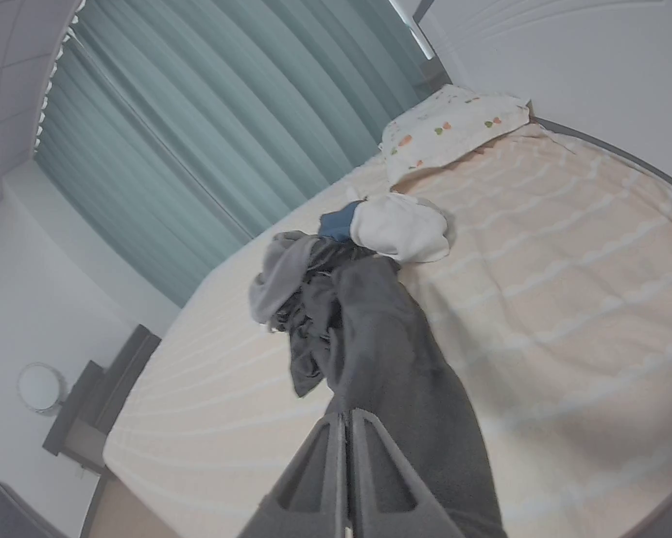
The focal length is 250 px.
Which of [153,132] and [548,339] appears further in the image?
[153,132]

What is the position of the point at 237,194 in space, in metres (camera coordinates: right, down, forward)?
(-0.737, -0.558, 1.791)

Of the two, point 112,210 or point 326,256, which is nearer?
point 326,256

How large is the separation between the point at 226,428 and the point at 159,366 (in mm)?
905

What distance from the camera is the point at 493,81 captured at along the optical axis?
545mm

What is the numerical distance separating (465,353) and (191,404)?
679 mm

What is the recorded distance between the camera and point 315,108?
1.367 meters

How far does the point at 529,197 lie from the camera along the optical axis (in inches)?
13.79

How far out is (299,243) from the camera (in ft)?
1.760

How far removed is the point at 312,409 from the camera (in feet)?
1.095

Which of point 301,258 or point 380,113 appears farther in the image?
point 380,113

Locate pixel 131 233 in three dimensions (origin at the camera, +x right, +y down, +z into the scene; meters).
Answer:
(-2.093, -0.392, 2.160)

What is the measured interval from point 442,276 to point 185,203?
2152 mm

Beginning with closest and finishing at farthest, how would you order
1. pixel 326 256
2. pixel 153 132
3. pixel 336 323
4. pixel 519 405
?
pixel 519 405 < pixel 336 323 < pixel 326 256 < pixel 153 132

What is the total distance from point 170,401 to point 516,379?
3.034ft

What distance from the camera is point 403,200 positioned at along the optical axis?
0.446 m

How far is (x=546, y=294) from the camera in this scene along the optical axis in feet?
0.764

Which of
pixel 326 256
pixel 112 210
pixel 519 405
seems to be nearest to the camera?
pixel 519 405

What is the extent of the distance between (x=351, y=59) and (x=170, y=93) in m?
1.211

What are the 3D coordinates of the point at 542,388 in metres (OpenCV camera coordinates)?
(0.189, 0.107, 0.174)

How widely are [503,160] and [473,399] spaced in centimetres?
50.8

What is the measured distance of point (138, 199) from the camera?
190.0 centimetres

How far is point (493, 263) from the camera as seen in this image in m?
0.315
